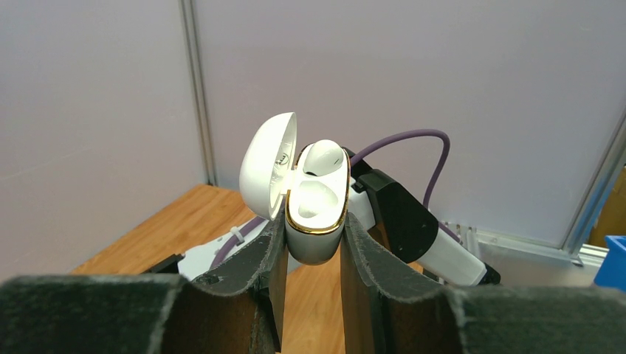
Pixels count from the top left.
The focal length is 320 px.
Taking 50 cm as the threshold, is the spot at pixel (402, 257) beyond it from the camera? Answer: no
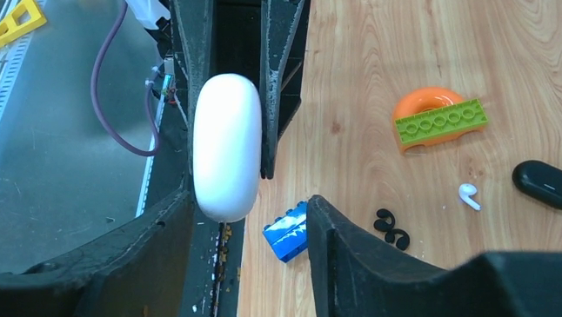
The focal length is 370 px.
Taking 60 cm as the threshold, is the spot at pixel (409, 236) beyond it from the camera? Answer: no
